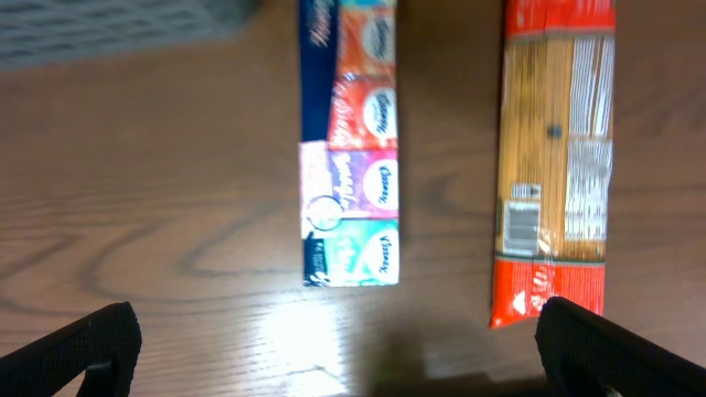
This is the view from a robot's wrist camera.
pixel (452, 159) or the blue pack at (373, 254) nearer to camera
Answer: The blue pack at (373, 254)
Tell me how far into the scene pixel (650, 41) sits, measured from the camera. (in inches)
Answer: Approx. 12.2 inches
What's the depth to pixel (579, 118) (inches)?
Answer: Approx. 11.0 inches
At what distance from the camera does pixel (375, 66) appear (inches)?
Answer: Approx. 10.4 inches
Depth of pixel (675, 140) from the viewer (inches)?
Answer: Approx. 12.2 inches
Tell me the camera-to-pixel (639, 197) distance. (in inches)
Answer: Approx. 12.4 inches
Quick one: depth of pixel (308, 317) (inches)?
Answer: Approx. 13.0 inches
